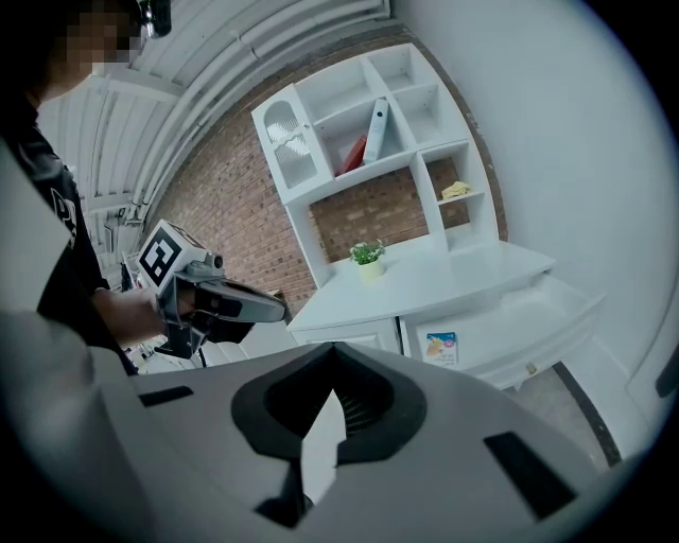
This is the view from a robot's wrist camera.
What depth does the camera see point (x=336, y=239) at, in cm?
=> That's 112.5 cm.
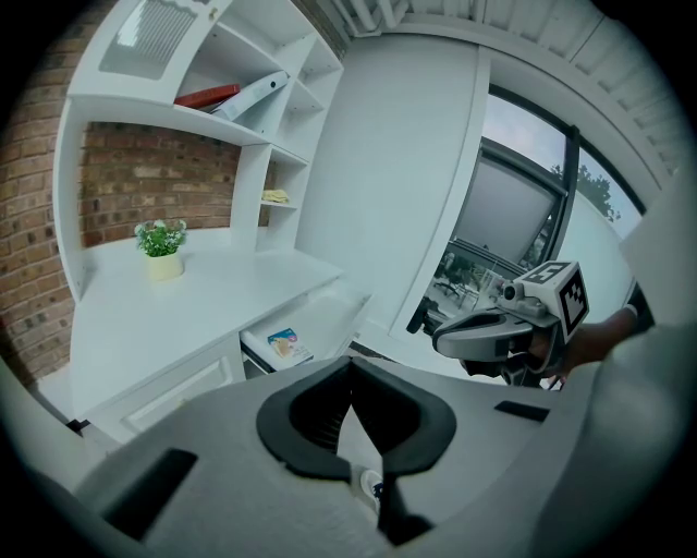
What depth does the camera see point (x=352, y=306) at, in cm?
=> That's 81.6 cm.
